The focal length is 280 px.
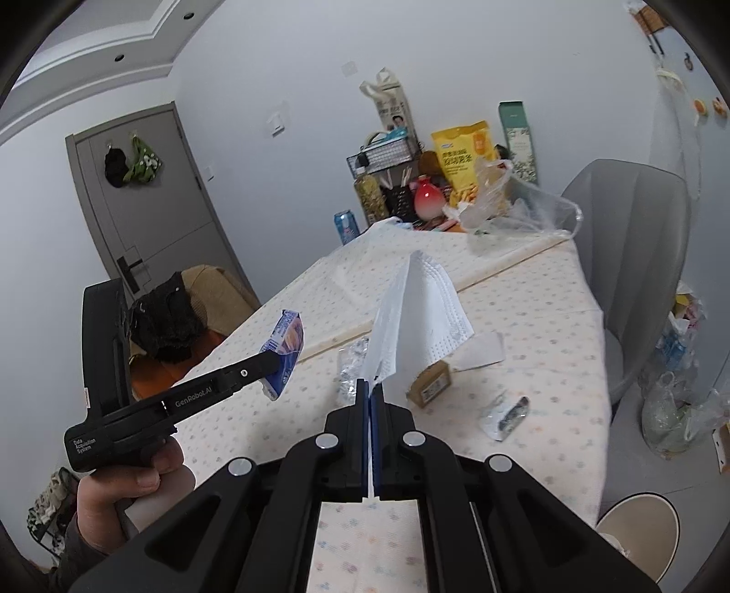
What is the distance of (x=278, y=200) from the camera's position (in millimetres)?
1425

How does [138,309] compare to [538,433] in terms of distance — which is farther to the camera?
[138,309]

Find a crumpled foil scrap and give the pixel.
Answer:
(352,365)

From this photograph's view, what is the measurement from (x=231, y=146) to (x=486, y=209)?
1.58 metres

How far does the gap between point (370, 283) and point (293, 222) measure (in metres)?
1.07

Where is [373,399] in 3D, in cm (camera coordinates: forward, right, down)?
(10.7, 0.3, 3.4)

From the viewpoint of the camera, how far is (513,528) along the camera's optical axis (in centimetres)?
4.2

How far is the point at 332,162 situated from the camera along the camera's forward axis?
1153 mm

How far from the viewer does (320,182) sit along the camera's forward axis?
4.091ft

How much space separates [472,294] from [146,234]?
1.82 metres

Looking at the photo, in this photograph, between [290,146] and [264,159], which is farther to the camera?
[264,159]

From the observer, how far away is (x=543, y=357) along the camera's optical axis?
0.27 metres

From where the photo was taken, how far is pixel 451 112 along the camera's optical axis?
81.0 centimetres

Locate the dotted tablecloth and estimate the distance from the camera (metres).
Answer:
(525, 319), 0.336 metres

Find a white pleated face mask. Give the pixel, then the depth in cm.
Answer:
[418,315], 14.5 cm

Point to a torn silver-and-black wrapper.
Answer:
(507, 413)

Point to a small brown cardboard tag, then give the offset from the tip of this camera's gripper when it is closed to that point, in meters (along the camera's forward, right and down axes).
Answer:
[430, 384], offset (0.144, 0.065, 0.036)

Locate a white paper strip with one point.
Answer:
(482,349)

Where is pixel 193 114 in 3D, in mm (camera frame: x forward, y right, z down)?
(1270, -1171, -1351)

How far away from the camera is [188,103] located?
121.9 cm

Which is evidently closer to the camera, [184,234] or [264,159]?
[264,159]

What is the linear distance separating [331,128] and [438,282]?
4.009 feet

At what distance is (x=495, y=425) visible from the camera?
228mm
